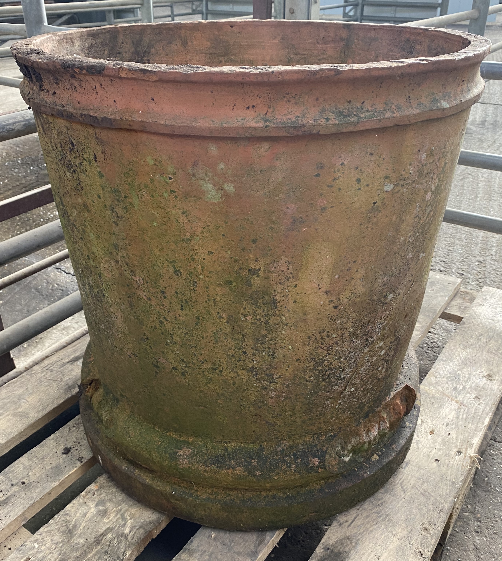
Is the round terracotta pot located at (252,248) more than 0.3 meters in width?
yep

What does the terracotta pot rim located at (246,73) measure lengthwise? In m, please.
Maybe 0.528 meters.

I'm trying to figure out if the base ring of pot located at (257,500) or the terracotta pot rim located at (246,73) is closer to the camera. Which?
The nearer one is the terracotta pot rim.

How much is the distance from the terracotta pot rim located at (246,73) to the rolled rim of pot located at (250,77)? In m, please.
roughly 0.006 meters

